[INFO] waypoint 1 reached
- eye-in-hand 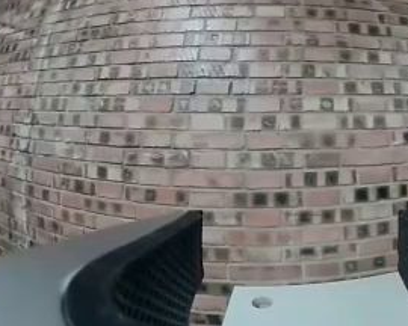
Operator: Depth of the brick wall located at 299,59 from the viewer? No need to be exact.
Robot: 0.64 metres
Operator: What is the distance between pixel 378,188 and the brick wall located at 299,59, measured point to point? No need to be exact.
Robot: 0.50 metres
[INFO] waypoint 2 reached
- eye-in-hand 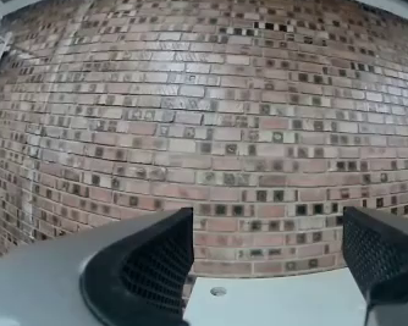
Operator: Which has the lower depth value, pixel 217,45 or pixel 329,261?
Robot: Pixel 329,261
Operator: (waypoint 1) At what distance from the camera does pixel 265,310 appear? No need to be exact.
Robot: 0.57 metres
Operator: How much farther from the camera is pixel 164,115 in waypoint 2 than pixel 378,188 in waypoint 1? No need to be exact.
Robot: 0.20 metres
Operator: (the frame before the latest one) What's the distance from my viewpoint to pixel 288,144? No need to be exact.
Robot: 0.66 metres
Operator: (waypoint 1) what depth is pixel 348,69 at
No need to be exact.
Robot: 0.59 metres
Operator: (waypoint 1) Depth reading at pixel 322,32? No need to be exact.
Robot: 0.61 metres
